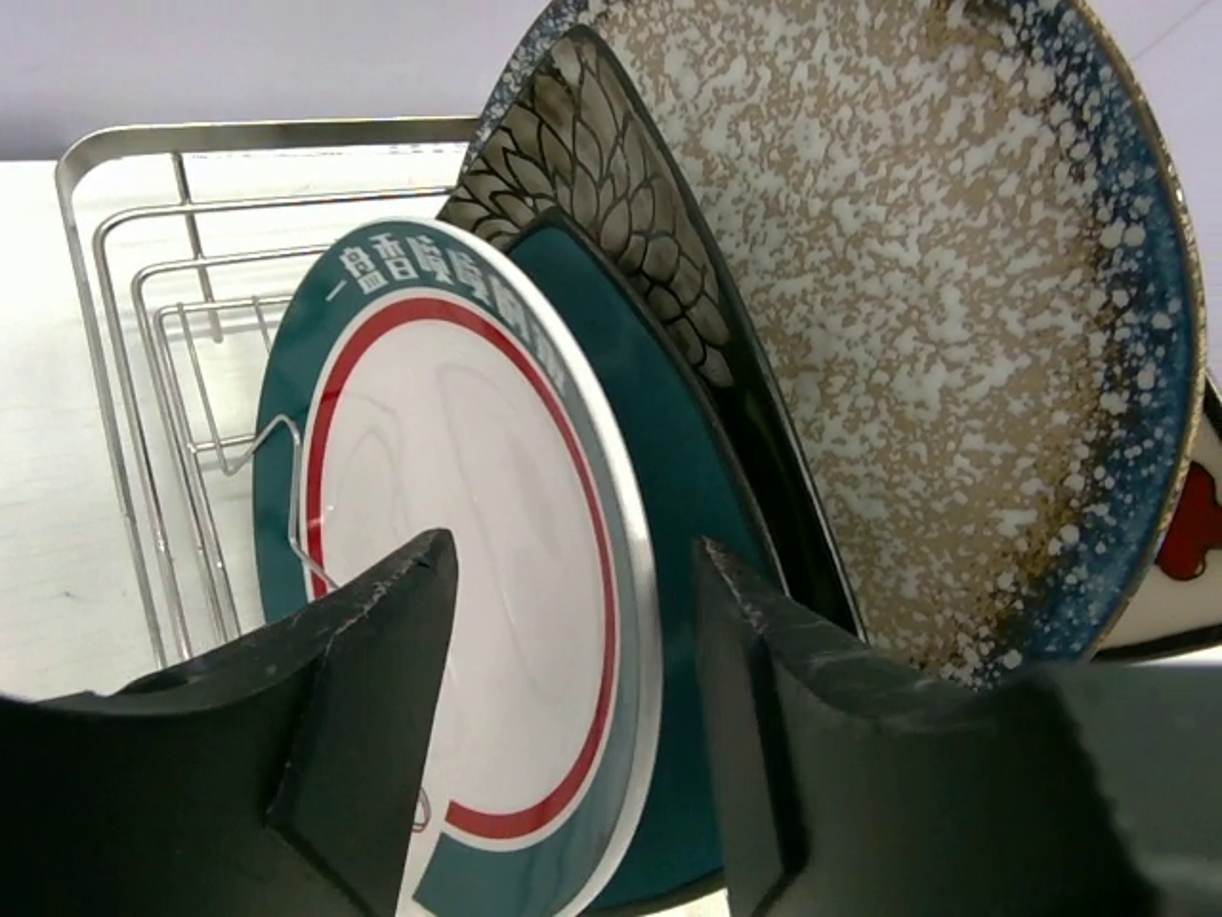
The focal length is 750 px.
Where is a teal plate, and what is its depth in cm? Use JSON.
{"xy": [690, 476], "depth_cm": 17.9}
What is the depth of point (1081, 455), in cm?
16.7
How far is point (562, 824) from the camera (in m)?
0.18
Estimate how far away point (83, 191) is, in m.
0.34
